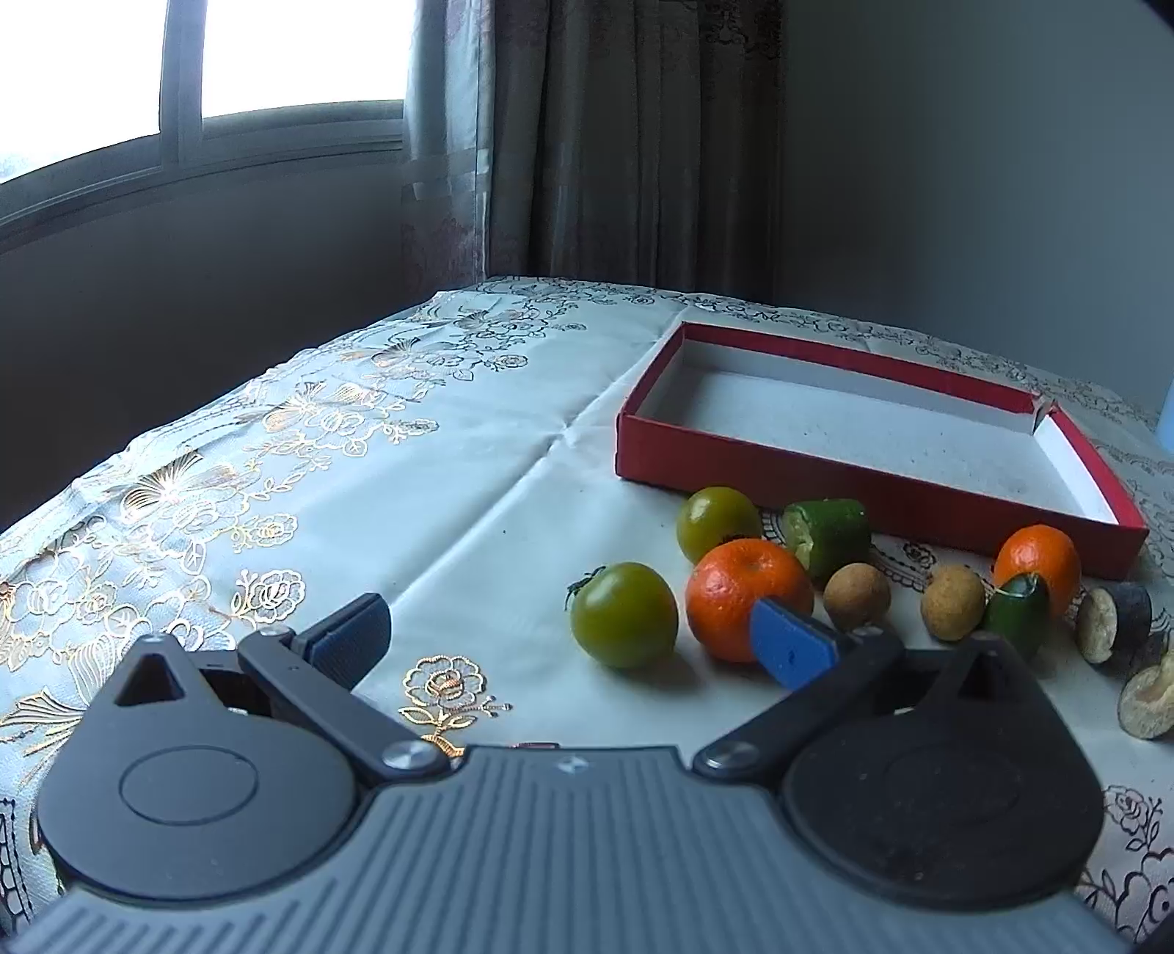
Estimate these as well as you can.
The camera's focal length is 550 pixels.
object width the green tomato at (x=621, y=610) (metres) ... 0.034
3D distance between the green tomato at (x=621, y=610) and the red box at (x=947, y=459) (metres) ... 0.268
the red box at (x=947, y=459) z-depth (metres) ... 0.294
